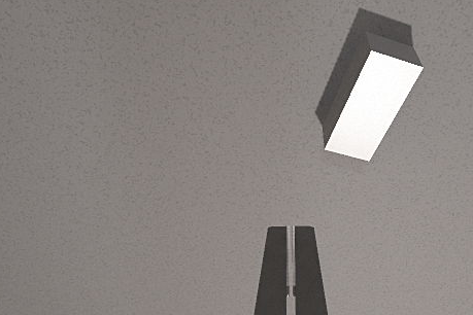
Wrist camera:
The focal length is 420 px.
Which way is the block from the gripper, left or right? right
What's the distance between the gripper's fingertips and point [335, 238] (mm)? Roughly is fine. 193 mm
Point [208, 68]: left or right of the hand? left
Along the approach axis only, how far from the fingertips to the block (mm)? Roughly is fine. 95 mm
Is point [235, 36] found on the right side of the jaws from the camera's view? nope
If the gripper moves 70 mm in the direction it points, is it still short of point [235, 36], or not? yep
